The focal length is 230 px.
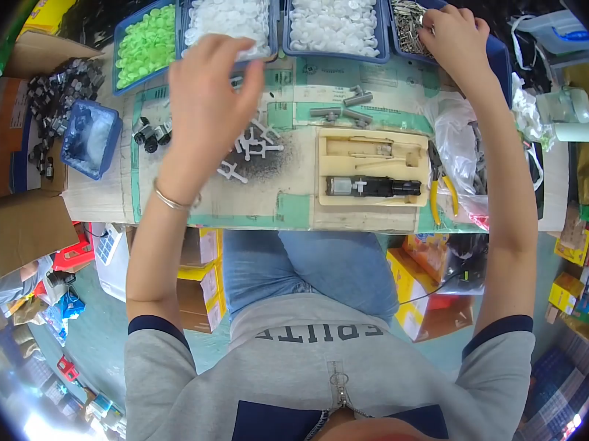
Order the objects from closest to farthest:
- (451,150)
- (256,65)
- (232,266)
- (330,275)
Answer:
(256,65) → (451,150) → (330,275) → (232,266)

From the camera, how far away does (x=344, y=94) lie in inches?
9.72

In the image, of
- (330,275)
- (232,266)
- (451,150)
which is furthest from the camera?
(232,266)

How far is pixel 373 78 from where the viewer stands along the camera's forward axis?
0.240 meters

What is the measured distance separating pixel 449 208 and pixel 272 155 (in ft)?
0.852

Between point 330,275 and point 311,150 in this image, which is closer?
point 311,150

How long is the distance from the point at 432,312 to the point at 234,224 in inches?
32.24

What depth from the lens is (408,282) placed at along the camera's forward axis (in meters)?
0.738

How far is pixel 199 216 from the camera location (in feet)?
0.949

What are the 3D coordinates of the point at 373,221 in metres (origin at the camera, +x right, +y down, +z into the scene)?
(0.103, 0.002, 0.284)

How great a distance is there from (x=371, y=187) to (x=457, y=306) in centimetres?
89.1

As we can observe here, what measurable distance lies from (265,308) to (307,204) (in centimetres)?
19.4

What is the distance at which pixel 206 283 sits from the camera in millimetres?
657

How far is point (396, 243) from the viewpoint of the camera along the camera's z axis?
3.188 ft

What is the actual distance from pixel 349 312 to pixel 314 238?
0.140 meters

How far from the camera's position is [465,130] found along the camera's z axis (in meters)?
0.218

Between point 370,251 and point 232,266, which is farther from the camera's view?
point 232,266

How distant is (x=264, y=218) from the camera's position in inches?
11.32

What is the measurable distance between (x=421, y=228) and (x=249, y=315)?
1.015ft

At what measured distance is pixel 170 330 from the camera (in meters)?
0.215

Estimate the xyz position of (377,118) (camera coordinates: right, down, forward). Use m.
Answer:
(0.104, -0.129, 0.251)

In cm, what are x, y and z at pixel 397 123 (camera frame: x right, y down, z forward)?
(13.2, -12.5, 25.1)

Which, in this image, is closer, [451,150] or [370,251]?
[451,150]
